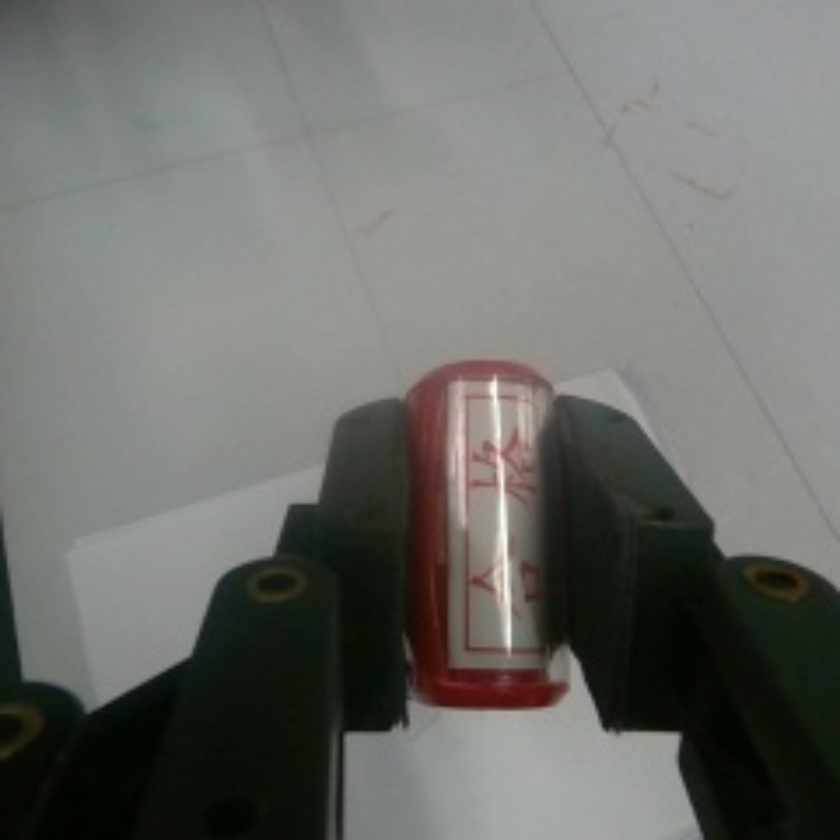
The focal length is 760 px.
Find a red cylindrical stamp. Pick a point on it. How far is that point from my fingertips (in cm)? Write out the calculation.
Where the fingertips would meet: pixel (471, 477), depth: about 11.2 cm
Red cylindrical stamp: pixel (481, 617), depth: about 9.0 cm
Forward = object depth - fingertip depth = 9.0 - 11.2 = -2.2 cm
Right of the fingertips: about -0.1 cm
Down from the fingertips: about 1.5 cm
Straight-line distance = sqrt(forward^2 + right^2 + down^2) = sqrt((-2.2)^2 + (-0.1)^2 + 1.5^2) = 2.7 cm
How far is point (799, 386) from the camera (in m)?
0.208
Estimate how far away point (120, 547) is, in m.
0.185
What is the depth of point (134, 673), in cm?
17.3
